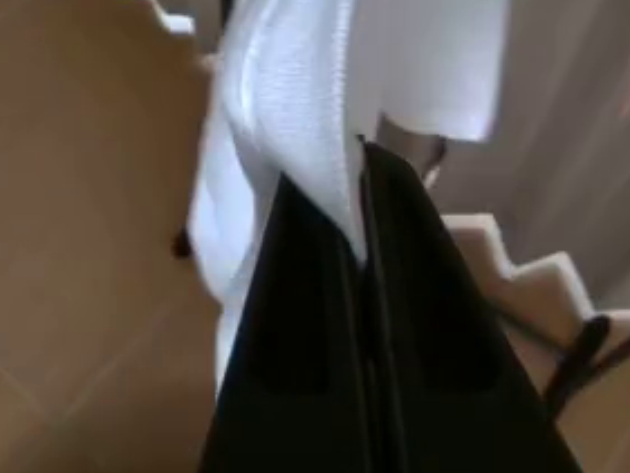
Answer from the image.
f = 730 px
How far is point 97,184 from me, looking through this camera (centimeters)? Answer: 156.0 centimeters
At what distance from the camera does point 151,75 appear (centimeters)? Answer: 169.1 centimeters
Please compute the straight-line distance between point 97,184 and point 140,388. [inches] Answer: 18.1 inches
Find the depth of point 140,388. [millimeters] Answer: 1379 millimeters
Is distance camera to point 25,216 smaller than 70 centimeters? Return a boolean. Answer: false
